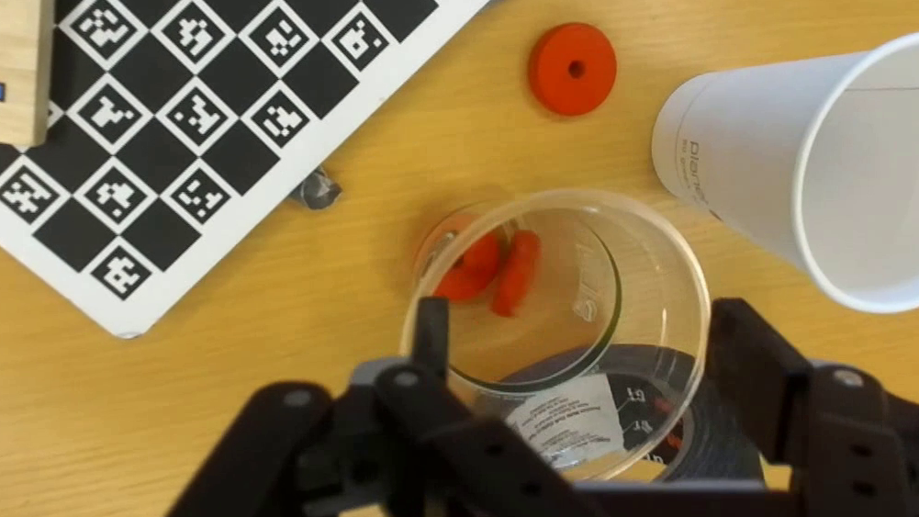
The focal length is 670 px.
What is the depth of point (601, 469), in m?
0.310
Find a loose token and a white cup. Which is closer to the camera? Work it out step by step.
Loose token: at (573, 71), depth: about 27.8 cm
White cup: at (737, 153), depth: about 23.0 cm
Depths: 23.0 < 27.8
Answer: white cup
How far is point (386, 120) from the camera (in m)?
0.270
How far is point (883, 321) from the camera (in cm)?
35.8
